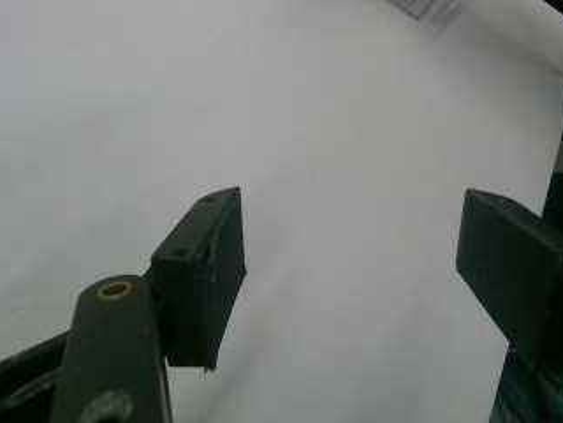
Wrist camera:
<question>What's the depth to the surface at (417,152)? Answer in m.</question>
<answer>That's 0.25 m.</answer>
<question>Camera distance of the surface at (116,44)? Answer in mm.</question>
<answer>Estimated at 222 mm.</answer>
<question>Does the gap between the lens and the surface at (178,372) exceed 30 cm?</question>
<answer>no</answer>
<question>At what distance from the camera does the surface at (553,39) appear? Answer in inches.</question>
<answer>It's roughly 16 in from the lens.</answer>
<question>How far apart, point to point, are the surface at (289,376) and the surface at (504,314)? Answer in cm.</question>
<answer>Just about 10 cm.</answer>
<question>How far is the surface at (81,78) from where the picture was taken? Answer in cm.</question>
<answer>Approximately 20 cm.</answer>
